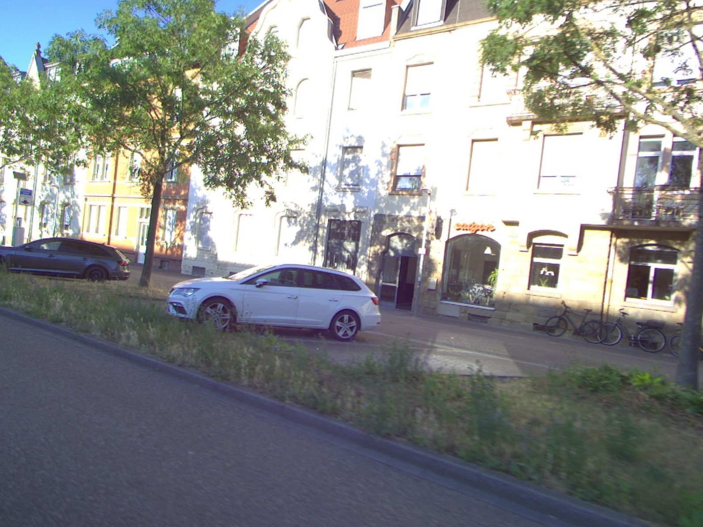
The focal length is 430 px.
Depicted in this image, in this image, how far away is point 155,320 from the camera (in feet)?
22.6

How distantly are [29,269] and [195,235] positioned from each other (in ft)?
45.7

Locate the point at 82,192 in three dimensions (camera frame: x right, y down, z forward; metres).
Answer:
(-19.30, -4.94, 30.63)

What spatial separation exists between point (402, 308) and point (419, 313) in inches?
59.3

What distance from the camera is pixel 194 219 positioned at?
24606mm

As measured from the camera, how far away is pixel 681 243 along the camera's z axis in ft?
45.0

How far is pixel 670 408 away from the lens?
19.0 feet

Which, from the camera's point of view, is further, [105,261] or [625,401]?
[105,261]

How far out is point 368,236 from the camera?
1894 centimetres

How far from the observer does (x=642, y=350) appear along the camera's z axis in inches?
538

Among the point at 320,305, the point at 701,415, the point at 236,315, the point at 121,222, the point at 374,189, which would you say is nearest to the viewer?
the point at 701,415

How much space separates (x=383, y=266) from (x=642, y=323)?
9.35 meters

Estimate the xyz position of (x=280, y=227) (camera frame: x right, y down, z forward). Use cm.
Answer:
(-355, -172, 2150)

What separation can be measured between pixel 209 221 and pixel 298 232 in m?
6.61

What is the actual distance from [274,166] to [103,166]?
74.0 feet

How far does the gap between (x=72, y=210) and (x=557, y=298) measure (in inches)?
1266

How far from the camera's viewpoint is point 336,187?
1999 centimetres

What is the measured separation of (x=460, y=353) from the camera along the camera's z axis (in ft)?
31.6

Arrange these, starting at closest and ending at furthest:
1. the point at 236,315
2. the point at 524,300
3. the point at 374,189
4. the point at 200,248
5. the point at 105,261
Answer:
1. the point at 236,315
2. the point at 105,261
3. the point at 524,300
4. the point at 374,189
5. the point at 200,248

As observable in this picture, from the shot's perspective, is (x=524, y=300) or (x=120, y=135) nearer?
(x=120, y=135)

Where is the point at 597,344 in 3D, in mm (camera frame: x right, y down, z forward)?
(7790, 2482, 13990)

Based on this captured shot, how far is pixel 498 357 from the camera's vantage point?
994cm

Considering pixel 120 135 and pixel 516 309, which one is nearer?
pixel 120 135
